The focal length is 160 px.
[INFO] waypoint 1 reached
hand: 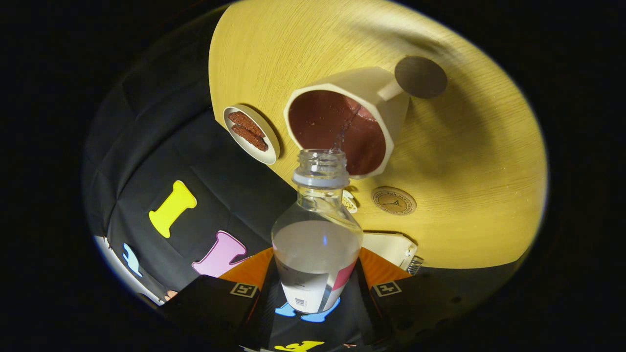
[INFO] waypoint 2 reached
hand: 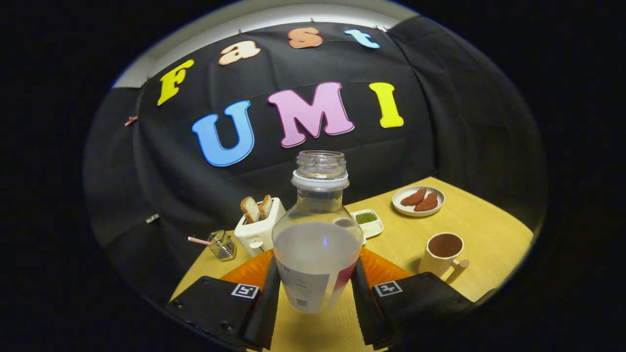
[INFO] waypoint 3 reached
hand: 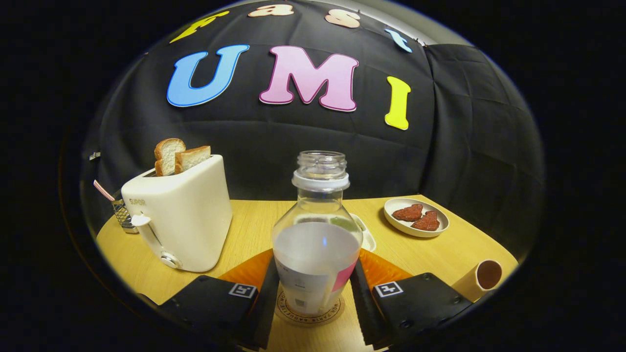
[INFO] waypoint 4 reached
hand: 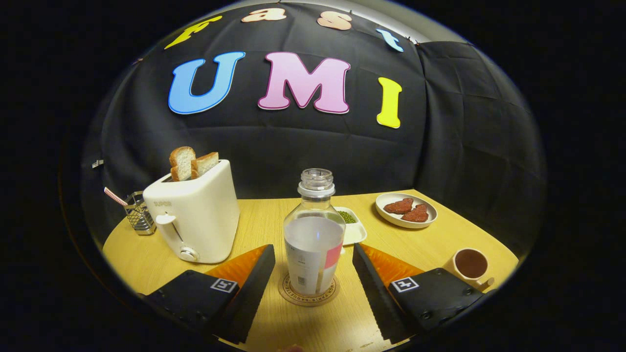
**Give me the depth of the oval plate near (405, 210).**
Looks like 422 millimeters.

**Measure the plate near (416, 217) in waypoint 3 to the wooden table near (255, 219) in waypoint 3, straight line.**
Straight line: 416 millimeters.

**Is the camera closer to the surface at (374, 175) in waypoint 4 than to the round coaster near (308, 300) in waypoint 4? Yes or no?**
No

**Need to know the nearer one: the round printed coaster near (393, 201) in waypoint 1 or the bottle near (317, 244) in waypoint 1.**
It's the bottle.

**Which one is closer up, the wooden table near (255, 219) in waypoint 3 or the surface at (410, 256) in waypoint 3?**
The closer one is the surface at (410, 256) in waypoint 3.

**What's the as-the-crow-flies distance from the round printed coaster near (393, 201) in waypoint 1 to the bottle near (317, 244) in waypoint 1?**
roughly 281 millimeters

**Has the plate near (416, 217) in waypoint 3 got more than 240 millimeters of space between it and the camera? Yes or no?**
Yes

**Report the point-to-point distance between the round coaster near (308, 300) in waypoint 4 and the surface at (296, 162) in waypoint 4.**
Around 507 millimeters, point to point.

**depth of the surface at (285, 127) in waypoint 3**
About 484 millimeters from the camera.

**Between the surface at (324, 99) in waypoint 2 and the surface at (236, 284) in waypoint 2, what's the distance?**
approx 790 millimeters

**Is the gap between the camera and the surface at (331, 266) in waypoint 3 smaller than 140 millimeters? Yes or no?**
Yes

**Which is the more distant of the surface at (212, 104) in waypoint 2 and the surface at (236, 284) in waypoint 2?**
The surface at (212, 104) in waypoint 2 lies farther out.

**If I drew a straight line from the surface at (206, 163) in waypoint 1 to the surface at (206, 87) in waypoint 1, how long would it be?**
I get 528 millimeters.

